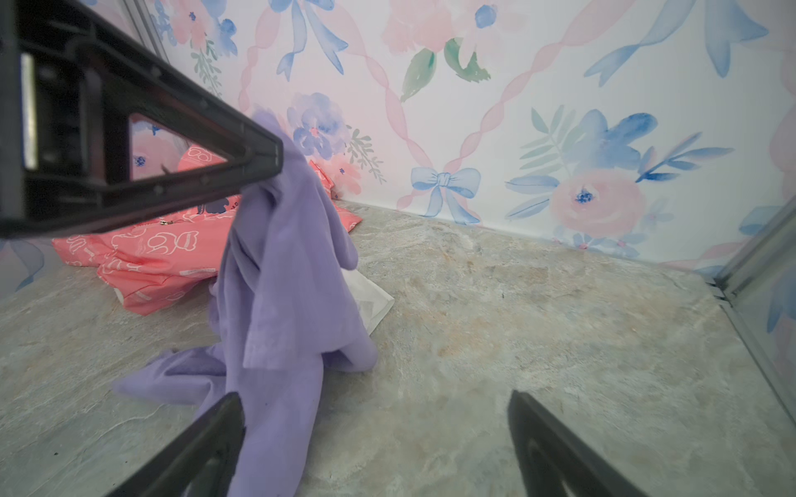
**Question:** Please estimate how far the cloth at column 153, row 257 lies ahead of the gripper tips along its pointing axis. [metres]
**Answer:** About 0.285 metres

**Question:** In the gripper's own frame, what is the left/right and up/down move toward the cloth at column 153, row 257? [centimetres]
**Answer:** 30.8 centimetres to the left / 9.9 centimetres down

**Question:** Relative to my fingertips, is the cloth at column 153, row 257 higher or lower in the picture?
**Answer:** Higher

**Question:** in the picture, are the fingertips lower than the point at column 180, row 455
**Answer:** No

